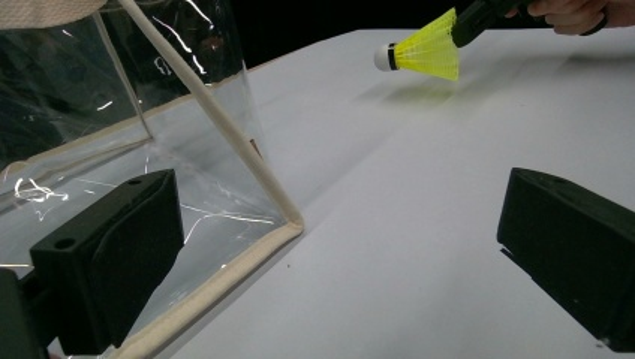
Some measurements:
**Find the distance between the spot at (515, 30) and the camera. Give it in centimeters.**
~53.7 cm

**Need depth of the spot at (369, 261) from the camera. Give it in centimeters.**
~17.2 cm

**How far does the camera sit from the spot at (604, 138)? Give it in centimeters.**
~23.8 cm

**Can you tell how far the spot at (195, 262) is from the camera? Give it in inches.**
~7.5 in

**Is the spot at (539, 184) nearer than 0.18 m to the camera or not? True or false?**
True

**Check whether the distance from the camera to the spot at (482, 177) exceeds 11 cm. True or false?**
True

